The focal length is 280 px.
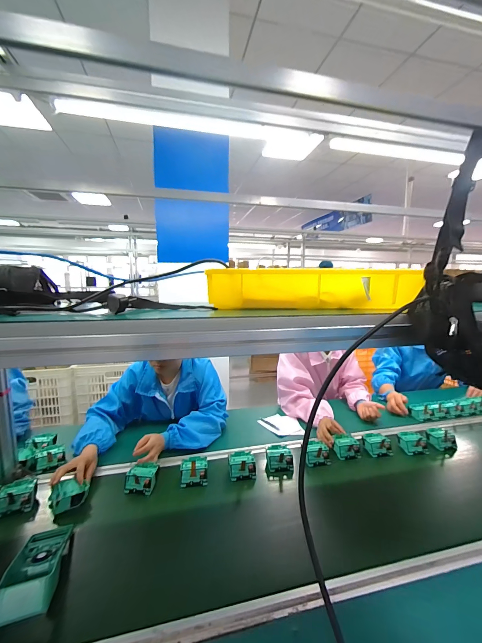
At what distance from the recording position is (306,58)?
6.233 ft

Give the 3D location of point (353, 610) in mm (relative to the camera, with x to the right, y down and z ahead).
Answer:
(184, 470, 458)

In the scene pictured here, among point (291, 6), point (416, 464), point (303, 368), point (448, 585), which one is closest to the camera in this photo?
point (448, 585)

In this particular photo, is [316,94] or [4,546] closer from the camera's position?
[4,546]

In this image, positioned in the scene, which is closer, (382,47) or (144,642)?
(144,642)

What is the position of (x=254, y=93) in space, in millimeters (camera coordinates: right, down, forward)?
(96, -1670, 2064)

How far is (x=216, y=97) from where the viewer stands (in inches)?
79.61

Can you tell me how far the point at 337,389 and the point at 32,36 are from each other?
2.04m

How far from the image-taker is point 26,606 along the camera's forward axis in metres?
0.45

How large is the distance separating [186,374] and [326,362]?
628 millimetres

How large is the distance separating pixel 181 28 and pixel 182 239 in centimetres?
128.8

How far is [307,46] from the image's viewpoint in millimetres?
1847

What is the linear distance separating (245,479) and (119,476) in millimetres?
357

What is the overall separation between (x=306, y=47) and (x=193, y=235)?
150.4 cm

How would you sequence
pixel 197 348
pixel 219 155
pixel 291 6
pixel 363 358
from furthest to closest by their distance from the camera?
1. pixel 363 358
2. pixel 291 6
3. pixel 219 155
4. pixel 197 348

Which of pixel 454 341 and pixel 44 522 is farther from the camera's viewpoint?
pixel 44 522

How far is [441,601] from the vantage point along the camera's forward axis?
0.49 metres

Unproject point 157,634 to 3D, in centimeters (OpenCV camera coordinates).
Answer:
(-13.1, 48.8, 43.9)

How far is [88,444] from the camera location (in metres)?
0.88

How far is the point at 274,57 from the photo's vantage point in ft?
6.08

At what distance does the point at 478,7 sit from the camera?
648 mm

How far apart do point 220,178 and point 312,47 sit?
1.18m

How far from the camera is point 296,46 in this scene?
1835 millimetres
